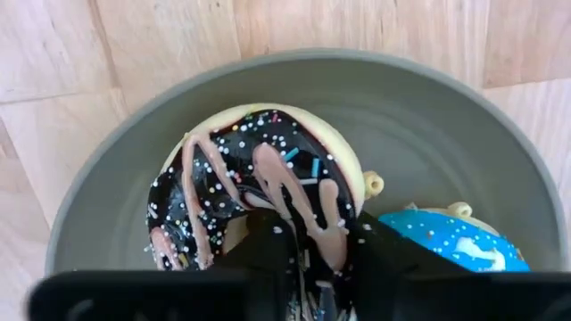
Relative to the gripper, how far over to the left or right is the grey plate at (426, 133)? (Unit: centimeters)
Right 4.5 centimetres

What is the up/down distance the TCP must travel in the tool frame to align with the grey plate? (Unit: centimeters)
Up 2.6 centimetres

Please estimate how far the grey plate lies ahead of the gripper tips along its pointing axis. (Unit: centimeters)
1.5 centimetres

